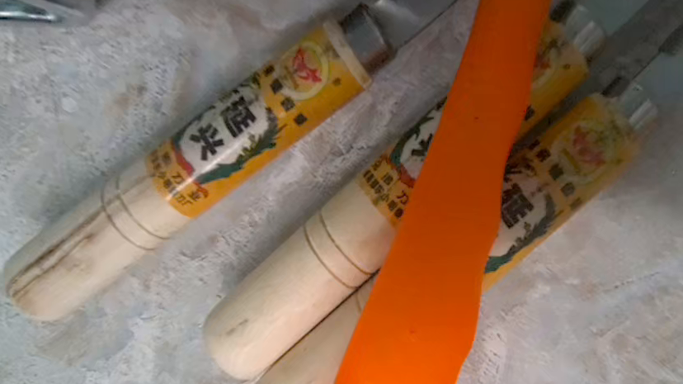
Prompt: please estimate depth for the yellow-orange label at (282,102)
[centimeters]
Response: 15.3 cm

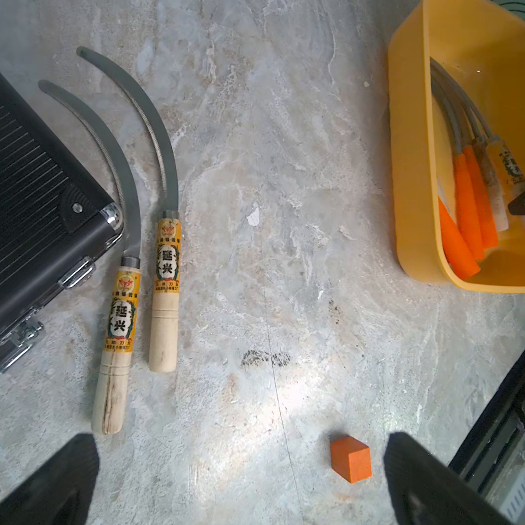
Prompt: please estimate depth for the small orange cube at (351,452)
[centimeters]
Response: 31.7 cm

